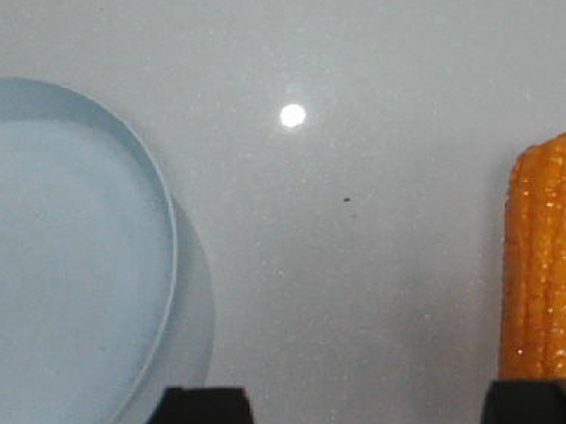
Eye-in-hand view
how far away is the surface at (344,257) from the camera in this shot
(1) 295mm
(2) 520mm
1

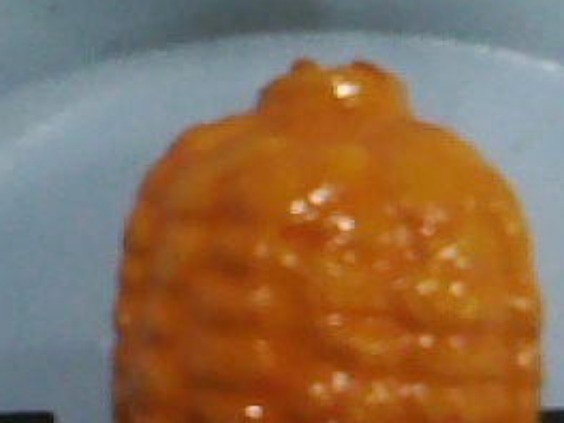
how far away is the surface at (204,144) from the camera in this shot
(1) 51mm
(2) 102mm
2

